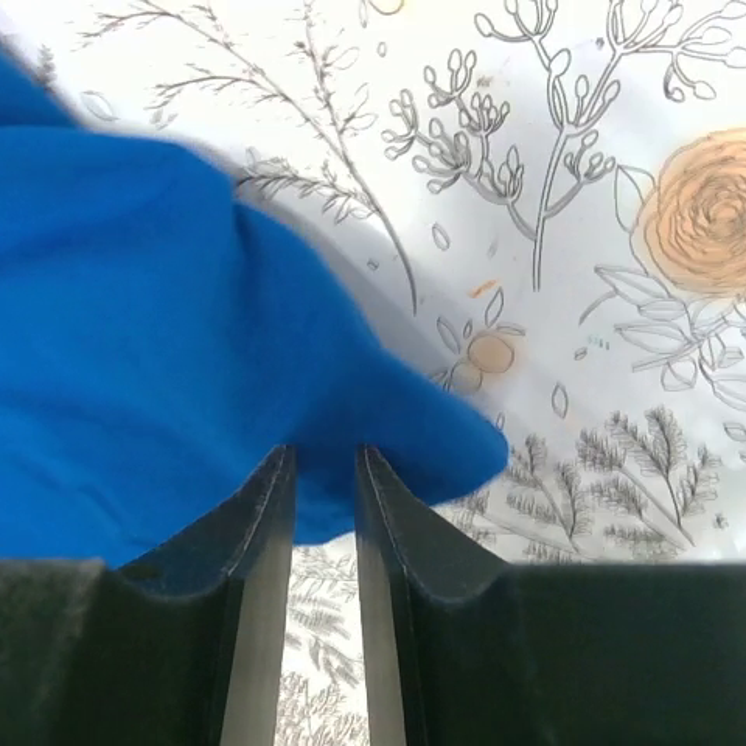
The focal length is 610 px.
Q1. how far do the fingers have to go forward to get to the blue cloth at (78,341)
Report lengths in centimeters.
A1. approximately 5 centimeters

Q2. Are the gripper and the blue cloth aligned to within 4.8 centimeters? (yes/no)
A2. no

